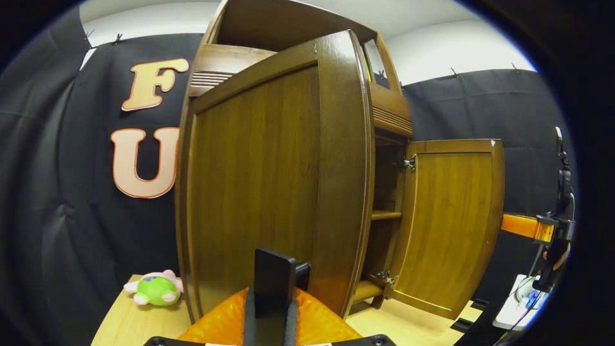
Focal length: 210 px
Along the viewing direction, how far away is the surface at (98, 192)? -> 50.5 cm
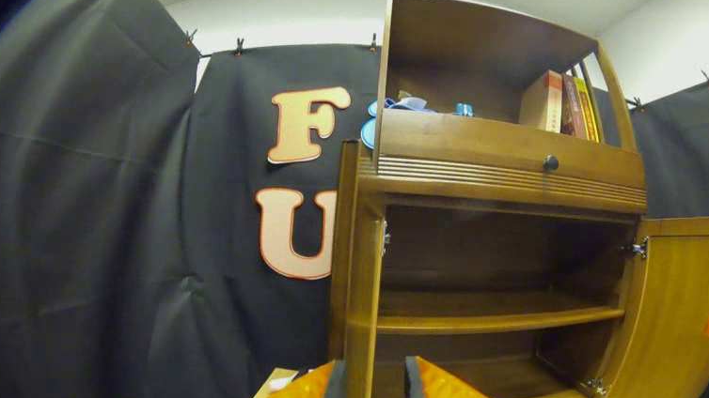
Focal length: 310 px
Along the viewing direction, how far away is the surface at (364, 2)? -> 131.6 cm
